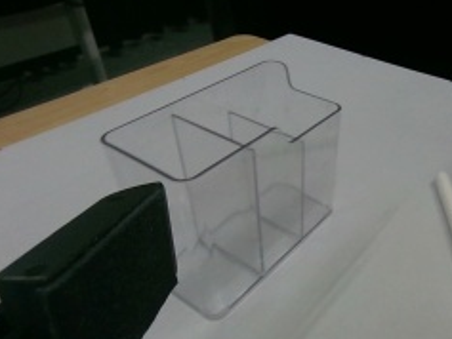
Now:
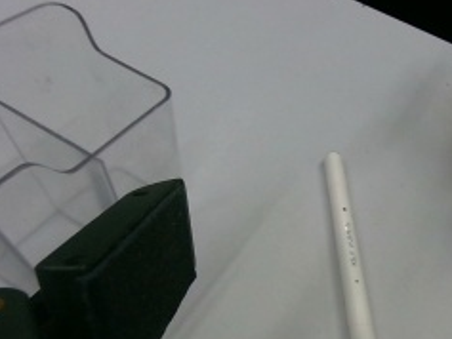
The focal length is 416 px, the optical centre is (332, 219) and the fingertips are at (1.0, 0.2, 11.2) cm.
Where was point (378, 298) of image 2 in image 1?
out of view
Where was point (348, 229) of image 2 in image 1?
out of view
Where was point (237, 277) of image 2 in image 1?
[375, 253]
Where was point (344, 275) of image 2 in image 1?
out of view
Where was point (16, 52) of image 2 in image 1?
[245, 90]
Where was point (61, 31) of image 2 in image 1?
[271, 78]
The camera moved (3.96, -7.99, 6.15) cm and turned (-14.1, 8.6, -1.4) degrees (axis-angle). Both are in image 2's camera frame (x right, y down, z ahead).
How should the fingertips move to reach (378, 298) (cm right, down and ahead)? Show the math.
In image 1: out of view, so can't triangulate
Depth ~ 23.7 cm
Right of the camera = (x - centre x) * depth / focal length = (378 - 332) * 23.7 / 416 = 2.6 cm
Down from the camera = (y - centre y) * depth / focal length = (298 - 219) * 23.7 / 416 = 4.5 cm
Offset = (right, down, depth) - fingertips = (2.6, 4.5, 23.7) - (1.0, 0.2, 11.2) = (1.6, 4.3, 12.5) cm
Between the fingers? no
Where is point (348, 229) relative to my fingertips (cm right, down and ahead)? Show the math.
In image 1: out of view, so can't triangulate
Depth ~ 24.8 cm
Right of the camera = (x - centre x) * depth / focal length = (348 - 332) * 24.8 / 416 = 1.0 cm
Down from the camera = (y - centre y) * depth / focal length = (229 - 219) * 24.8 / 416 = 0.6 cm
Offset = (right, down, depth) - fingertips = (1.0, 0.6, 24.8) - (1.0, 0.2, 11.2) = (0.0, 0.4, 13.6) cm
Between the fingers? no
